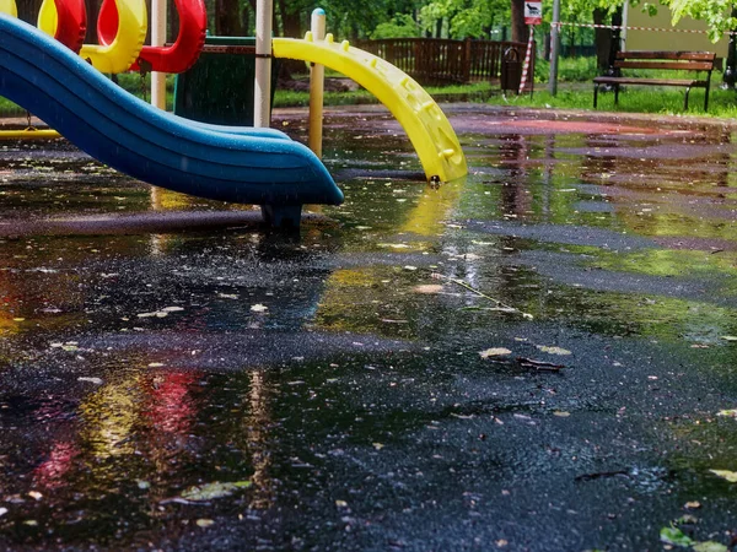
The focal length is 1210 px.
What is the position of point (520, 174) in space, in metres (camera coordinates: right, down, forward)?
(1.47, -0.98, 11.74)

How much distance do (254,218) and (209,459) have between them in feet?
16.8

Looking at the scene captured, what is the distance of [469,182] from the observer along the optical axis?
36.3 ft

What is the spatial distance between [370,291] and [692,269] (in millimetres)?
1985

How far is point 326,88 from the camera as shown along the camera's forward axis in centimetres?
3170

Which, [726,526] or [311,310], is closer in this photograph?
[726,526]

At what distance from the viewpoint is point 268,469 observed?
132 inches

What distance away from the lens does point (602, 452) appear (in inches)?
142

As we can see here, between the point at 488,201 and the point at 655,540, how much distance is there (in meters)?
6.76

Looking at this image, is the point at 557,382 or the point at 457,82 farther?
the point at 457,82

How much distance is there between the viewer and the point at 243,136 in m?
7.53

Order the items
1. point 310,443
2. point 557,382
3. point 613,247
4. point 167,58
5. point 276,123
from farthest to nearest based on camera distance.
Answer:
1. point 276,123
2. point 167,58
3. point 613,247
4. point 557,382
5. point 310,443

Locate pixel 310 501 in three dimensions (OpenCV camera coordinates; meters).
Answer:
(-0.15, 0.58, 3.13)

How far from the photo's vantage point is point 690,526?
303cm

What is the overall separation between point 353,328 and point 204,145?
261cm

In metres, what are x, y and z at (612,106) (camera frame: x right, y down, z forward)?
(4.84, -3.38, 24.05)

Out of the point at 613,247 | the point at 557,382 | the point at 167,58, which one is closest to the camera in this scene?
the point at 557,382

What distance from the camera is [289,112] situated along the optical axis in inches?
833

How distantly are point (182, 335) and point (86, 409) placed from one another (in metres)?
1.09

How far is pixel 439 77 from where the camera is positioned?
35.1 metres

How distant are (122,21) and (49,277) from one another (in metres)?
4.18

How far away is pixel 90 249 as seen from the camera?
700cm

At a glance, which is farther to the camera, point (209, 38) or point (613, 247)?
point (209, 38)
